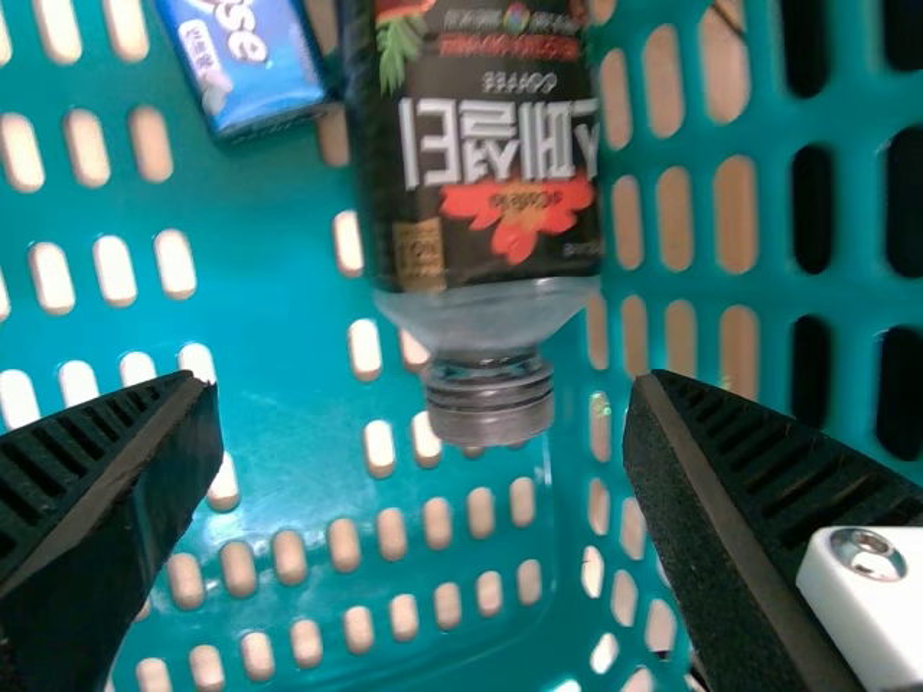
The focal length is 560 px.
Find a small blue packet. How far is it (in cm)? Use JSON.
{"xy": [248, 51], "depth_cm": 15.0}
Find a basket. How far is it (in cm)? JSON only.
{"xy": [356, 554], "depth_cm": 21.2}
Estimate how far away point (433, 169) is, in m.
0.130
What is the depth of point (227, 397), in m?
0.190
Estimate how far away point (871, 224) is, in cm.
9.9
